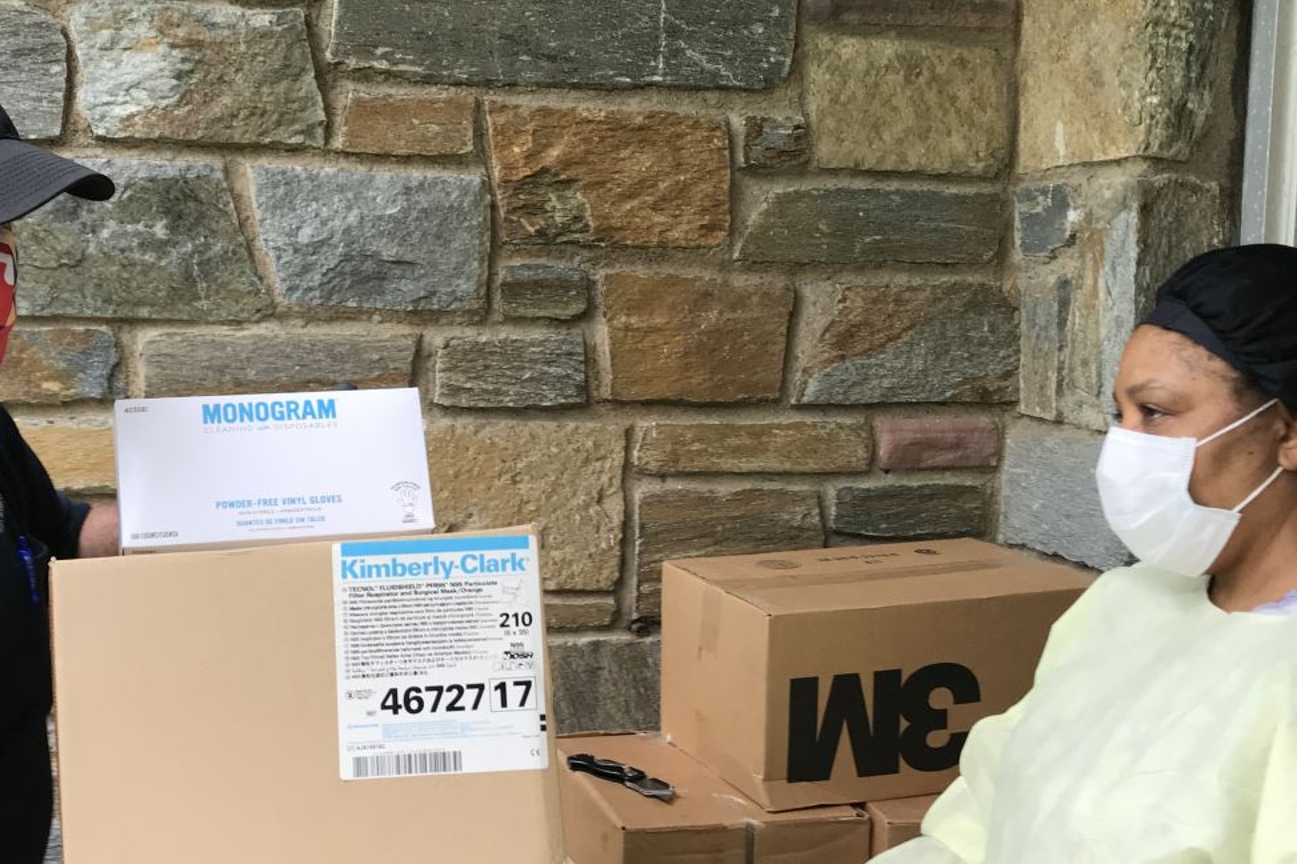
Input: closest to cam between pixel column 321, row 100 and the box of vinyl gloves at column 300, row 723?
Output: The box of vinyl gloves at column 300, row 723
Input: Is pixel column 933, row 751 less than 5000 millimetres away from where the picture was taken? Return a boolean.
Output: True
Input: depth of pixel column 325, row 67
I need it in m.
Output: Roughly 2.061 metres
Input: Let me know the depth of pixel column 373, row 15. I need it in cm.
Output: Roughly 205.4 centimetres
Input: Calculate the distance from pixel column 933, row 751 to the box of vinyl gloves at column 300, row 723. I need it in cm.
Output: Roughly 85.2 centimetres
